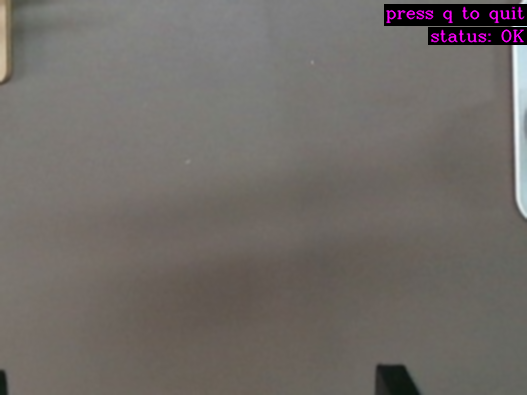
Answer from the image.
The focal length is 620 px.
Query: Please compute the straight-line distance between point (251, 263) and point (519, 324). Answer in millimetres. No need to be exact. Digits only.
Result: 264
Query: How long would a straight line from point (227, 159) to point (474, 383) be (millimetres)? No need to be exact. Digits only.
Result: 326
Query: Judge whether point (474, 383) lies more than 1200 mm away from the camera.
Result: No.
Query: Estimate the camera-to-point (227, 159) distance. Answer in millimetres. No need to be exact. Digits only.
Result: 570
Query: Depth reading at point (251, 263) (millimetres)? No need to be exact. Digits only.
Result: 594
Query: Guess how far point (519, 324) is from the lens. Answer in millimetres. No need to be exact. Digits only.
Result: 617
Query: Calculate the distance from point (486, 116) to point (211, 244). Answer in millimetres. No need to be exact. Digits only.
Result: 278
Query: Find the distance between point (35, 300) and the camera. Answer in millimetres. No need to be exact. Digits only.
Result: 595
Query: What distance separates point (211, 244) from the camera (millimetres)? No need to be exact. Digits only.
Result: 588
